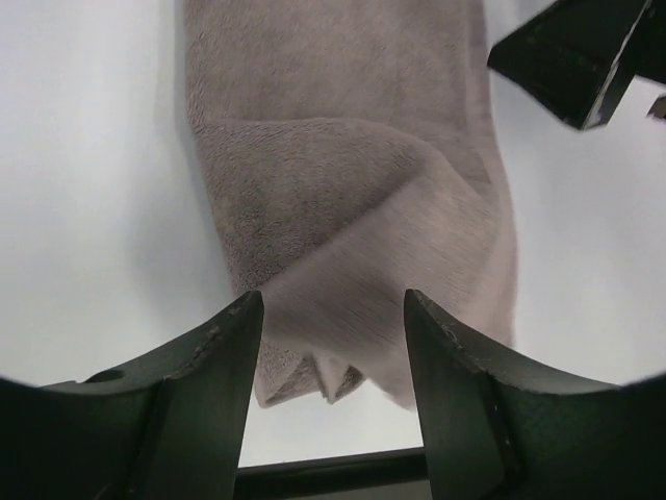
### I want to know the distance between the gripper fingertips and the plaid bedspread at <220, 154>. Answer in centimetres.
Can't see any plaid bedspread.

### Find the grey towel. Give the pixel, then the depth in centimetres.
<344, 198>, 22 centimetres

